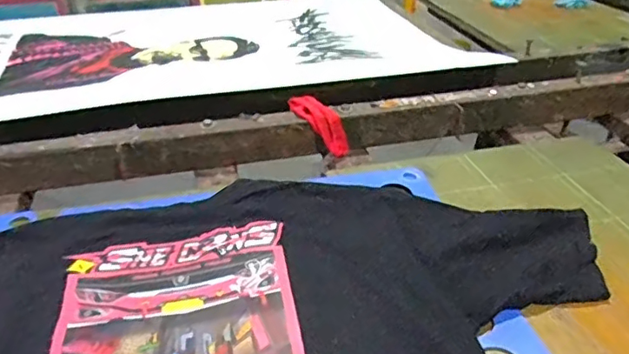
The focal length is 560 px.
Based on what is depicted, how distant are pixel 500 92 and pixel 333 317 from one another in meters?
0.516

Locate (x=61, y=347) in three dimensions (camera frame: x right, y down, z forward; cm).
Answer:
(-21.8, 14.6, 47.8)

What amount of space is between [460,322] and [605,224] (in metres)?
0.261

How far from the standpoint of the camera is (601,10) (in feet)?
4.483

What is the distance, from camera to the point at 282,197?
2.126ft

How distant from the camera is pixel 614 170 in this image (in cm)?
72.6

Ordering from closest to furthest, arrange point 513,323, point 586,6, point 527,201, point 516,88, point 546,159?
point 513,323
point 527,201
point 546,159
point 516,88
point 586,6

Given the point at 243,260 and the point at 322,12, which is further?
the point at 322,12

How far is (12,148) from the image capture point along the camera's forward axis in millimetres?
740

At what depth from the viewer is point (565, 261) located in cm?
55.1

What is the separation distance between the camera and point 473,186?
70.6cm

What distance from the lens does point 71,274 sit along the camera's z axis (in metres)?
0.563

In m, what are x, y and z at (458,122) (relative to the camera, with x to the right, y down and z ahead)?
(0.217, -0.082, 0.844)

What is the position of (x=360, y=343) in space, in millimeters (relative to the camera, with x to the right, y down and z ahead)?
(39, 141, 475)

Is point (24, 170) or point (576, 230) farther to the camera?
point (24, 170)

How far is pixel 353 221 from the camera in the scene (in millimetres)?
607

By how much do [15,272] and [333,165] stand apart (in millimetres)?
438

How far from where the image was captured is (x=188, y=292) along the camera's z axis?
538 millimetres

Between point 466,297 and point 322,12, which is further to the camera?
point 322,12

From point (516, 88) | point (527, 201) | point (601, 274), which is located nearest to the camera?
point (601, 274)

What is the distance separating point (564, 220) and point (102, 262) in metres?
0.489

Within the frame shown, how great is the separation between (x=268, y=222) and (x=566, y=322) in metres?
0.310

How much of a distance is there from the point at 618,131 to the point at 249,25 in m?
0.800
